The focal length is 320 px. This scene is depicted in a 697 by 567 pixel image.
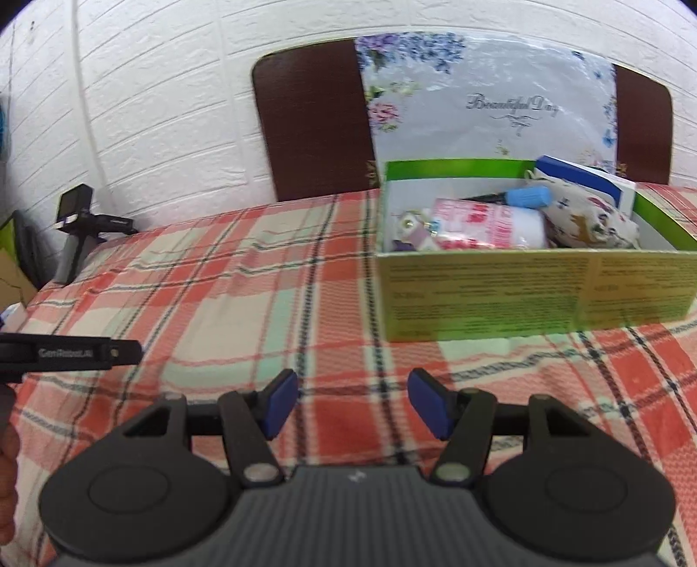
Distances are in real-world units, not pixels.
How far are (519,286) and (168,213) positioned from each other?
611mm

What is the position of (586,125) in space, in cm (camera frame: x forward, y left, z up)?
(40.7, -41.1, 31.4)

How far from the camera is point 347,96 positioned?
0.415 meters

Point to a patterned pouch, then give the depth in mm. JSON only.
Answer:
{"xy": [588, 218], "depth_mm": 193}

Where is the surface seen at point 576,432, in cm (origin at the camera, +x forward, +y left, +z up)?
(6.5, -5.7, -3.4)

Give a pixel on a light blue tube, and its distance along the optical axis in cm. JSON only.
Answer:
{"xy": [529, 196], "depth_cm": 24.5}

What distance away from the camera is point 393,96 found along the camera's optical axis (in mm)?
410

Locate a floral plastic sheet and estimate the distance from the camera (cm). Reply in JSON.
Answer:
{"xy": [488, 100], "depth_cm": 40.7}

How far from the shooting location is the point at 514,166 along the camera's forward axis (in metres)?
0.316

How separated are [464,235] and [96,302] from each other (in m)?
0.430

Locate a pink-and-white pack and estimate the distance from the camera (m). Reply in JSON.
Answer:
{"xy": [488, 227], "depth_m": 0.229}

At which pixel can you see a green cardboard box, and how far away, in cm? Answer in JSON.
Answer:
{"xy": [523, 297], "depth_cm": 17.9}

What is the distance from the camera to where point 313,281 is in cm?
28.5

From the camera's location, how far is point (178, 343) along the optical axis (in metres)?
0.242

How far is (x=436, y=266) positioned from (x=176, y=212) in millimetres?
555

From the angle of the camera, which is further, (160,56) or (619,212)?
(160,56)

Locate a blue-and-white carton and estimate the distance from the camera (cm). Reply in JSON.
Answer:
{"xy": [584, 179], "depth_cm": 25.2}

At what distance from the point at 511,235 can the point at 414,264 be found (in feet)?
0.321

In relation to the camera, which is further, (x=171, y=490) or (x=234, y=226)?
(x=234, y=226)

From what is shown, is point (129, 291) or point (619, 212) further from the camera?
point (129, 291)

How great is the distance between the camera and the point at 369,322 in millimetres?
230

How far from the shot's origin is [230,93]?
419mm

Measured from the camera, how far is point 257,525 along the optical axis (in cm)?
4.1
